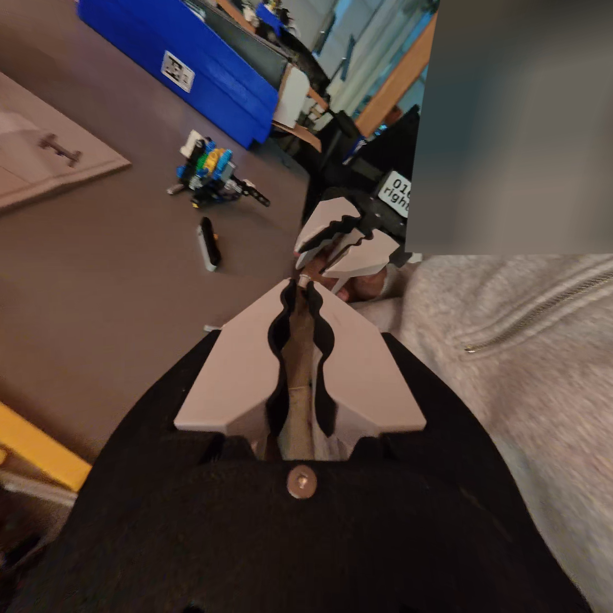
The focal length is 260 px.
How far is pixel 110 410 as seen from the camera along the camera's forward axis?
129 millimetres

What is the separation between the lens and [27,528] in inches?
3.54

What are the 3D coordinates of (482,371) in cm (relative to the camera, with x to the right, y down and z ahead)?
(12.2, 4.5, 17.8)

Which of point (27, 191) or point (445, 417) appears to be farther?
point (27, 191)

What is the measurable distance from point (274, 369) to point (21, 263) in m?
0.166

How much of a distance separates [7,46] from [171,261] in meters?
0.259

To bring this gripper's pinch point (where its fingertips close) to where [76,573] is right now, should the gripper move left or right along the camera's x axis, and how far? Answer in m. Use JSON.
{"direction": "left", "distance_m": 0.036}

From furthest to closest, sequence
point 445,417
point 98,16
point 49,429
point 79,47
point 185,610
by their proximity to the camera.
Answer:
1. point 98,16
2. point 79,47
3. point 49,429
4. point 445,417
5. point 185,610

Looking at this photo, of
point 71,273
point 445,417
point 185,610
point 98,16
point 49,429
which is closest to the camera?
point 185,610

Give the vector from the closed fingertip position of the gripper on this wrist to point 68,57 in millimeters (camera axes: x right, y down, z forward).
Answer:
(-263, -261, 132)

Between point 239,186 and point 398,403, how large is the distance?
0.275 metres

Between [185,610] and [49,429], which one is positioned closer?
[185,610]

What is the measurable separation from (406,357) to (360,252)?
0.101m

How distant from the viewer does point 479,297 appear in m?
0.209

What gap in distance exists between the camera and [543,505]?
5.04 inches

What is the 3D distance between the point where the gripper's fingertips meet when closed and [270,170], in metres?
0.413

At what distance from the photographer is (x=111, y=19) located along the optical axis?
1.156 ft

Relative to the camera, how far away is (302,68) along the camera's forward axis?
1.337 meters

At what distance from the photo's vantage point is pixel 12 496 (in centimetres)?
9.5

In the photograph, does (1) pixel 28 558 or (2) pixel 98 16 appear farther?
(2) pixel 98 16

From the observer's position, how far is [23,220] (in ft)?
0.510

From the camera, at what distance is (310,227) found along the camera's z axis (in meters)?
0.165

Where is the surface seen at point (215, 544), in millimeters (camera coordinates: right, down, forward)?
(-15, 39, 42)

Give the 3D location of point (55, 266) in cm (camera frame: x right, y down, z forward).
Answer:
(-14.8, -2.4, 15.2)

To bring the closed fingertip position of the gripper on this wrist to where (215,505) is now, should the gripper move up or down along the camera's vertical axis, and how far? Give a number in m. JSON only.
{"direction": "down", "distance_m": 0.051}

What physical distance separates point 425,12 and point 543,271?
6474 millimetres

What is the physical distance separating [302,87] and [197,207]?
34.1cm
